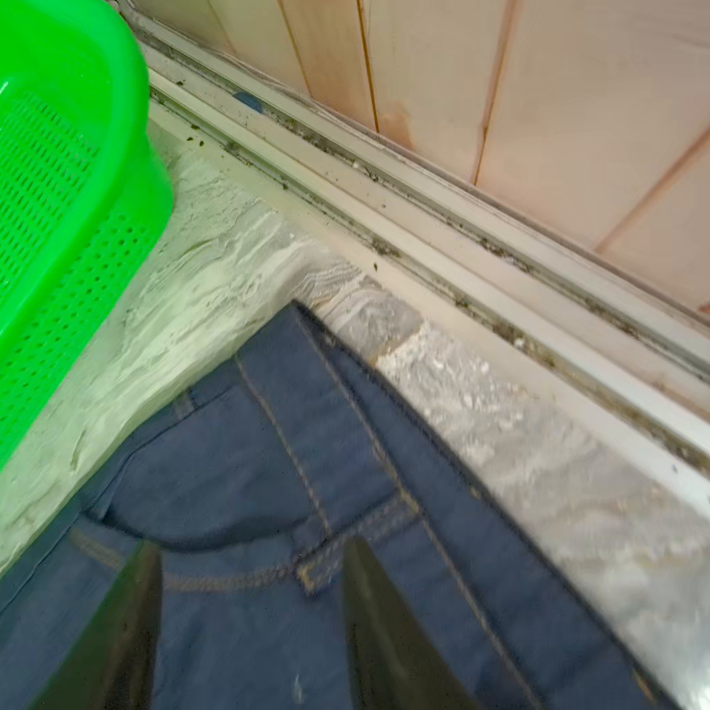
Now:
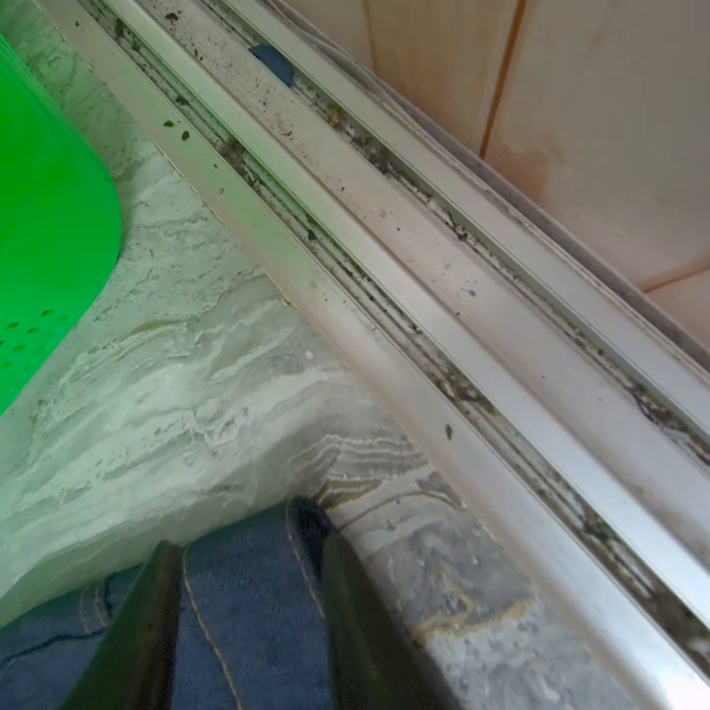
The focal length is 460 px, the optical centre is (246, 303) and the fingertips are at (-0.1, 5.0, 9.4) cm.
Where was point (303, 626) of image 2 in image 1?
[308, 360]
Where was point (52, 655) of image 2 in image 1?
[157, 443]
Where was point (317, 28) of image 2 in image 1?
[272, 77]
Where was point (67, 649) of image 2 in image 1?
[167, 435]
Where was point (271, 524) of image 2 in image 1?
[283, 314]
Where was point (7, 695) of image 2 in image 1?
[126, 484]
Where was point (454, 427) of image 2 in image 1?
[379, 264]
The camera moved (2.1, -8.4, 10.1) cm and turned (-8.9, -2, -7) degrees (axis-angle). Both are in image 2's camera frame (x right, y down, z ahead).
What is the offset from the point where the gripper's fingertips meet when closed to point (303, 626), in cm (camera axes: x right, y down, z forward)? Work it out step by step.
Same point in image 1: (308, 360)
Lens distortion: small
Without the rotation = (308, 360) rotated by (8.9, 2, 7) degrees = (321, 297)
Disparity in y = 297 − 626 = -329 px
Pixels from centre = 297 − 303 = -6 px
Depth = (focal length × move down − pixels from centre × move ahead) / disparity = (460 × (-8.4) − (-6) × 10.1) / (-329) = (-3864 − (-60.6)) / (-329) = -3803.4 / (-329) = 11.6 cm
Right of the camera ≈ 1.5 cm
Down from the camera ≈ 7.7 cm
Offset = (right, down, depth) − fingertips = (1.5, 7.7, 11.6) − (-0.1, 5.0, 9.4) = (1.6, 2.7, 2.2) cm
Between the fingers? no
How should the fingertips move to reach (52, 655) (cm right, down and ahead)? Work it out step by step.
Same point in image 1: (157, 443)
Lens distortion: small
Without the rotation = (157, 443) rotated by (8.9, 2, 7) degrees = (165, 357)
Disparity in y = 357 − 655 = -298 px
Pixels from centre = 357 − 303 = 54 px
Depth = (focal length × move down − pixels from centre × move ahead) / disparity = (460 × (-8.4) − 54 × 10.1) / (-298) = (-3864 − 545.4) / (-298) = -4409.4 / (-298) = 14.8 cm
Right of the camera ≈ -6.2 cm
Down from the camera ≈ 10.7 cm
Offset = (right, down, depth) − fingertips = (-6.2, 10.7, 14.8) − (-0.1, 5.0, 9.4) = (-6.1, 5.7, 5.4) cm
Between the fingers? no
